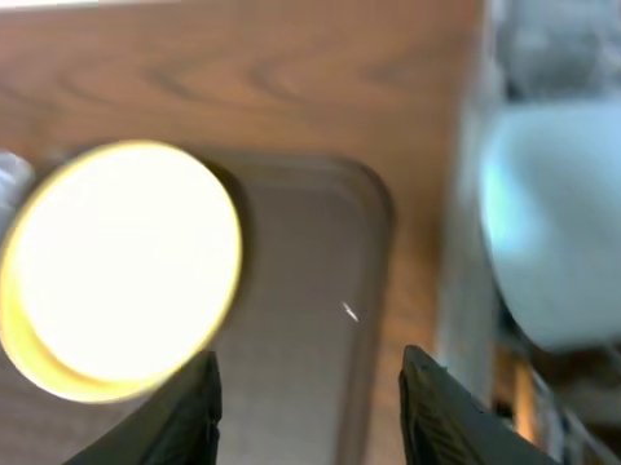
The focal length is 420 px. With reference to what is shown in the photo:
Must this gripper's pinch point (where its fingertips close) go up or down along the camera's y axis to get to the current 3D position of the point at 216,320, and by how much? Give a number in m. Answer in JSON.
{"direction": "down", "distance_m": 0.026}

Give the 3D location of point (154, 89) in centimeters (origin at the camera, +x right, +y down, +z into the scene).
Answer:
(-14.3, -13.1, 37.9)

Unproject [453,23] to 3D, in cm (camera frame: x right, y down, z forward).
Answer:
(11.8, -17.2, 34.5)

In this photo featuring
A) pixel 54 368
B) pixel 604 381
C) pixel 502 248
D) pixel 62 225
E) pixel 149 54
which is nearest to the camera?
pixel 502 248

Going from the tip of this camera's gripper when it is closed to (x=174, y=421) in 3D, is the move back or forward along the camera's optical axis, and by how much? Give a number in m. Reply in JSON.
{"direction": "back", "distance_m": 0.025}

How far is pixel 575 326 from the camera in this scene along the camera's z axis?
0.173 meters

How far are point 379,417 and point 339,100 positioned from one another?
23.5cm

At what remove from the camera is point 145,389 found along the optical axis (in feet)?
0.908

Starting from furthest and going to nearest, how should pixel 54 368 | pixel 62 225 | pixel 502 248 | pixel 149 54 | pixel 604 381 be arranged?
pixel 149 54 > pixel 62 225 > pixel 54 368 > pixel 604 381 > pixel 502 248

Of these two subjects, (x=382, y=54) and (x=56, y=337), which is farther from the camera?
(x=382, y=54)

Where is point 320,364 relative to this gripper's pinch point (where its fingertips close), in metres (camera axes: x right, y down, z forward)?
(0.008, 0.050, 0.172)

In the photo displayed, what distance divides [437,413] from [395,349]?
0.200m

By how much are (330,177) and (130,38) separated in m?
0.266

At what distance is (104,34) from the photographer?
0.419 meters

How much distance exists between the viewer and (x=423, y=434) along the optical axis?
73 mm

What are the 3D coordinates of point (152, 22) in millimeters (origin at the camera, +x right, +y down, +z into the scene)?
(-158, -210, 413)

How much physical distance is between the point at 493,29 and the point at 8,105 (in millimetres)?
439

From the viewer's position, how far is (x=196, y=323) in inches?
11.14

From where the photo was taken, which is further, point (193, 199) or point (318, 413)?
point (193, 199)

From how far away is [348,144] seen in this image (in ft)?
1.055

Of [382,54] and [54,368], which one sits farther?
[382,54]

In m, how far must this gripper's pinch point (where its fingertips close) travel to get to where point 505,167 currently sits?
0.128

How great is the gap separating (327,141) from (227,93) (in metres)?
0.106

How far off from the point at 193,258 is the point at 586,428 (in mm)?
256

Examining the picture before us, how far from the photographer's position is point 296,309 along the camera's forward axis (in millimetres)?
282

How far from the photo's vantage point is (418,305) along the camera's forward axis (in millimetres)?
269

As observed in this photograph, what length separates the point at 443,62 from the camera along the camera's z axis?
33.3 centimetres
